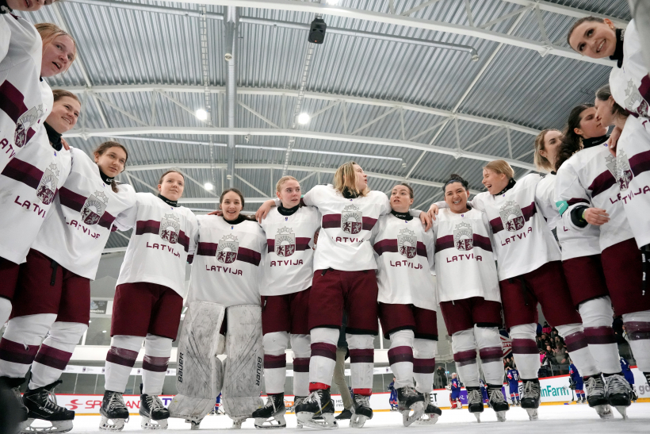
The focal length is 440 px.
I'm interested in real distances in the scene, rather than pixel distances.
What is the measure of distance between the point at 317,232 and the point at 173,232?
1088mm

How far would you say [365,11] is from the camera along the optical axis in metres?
6.62

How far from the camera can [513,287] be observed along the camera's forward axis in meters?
2.98

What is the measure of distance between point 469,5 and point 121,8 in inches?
226

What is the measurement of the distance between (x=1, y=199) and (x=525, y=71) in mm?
9299

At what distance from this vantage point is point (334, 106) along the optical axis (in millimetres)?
10227

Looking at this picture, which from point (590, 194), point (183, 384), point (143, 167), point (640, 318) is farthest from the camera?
point (143, 167)

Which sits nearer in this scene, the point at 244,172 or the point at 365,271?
the point at 365,271

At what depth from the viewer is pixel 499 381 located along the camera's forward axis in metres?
2.90

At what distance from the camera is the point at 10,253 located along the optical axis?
2027 millimetres

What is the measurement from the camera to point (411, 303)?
2.97m

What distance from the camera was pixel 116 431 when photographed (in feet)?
8.38

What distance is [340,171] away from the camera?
3396 mm

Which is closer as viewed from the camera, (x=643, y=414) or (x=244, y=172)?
(x=643, y=414)

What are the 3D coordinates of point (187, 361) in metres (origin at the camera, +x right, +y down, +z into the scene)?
(-0.98, 1.03, 3.14)

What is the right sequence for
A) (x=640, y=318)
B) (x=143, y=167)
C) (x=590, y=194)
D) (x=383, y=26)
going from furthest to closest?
1. (x=143, y=167)
2. (x=383, y=26)
3. (x=590, y=194)
4. (x=640, y=318)

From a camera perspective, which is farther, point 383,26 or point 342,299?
point 383,26

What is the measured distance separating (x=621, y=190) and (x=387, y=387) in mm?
14063

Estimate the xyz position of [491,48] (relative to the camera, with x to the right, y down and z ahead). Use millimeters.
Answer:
(3234, -3257, 8547)

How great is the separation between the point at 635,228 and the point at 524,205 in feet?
3.59

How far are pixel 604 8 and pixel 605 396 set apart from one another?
757 centimetres

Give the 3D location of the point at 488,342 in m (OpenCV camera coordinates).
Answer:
(1.09, 0.83, 2.93)

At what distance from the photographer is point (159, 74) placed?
9.18 metres
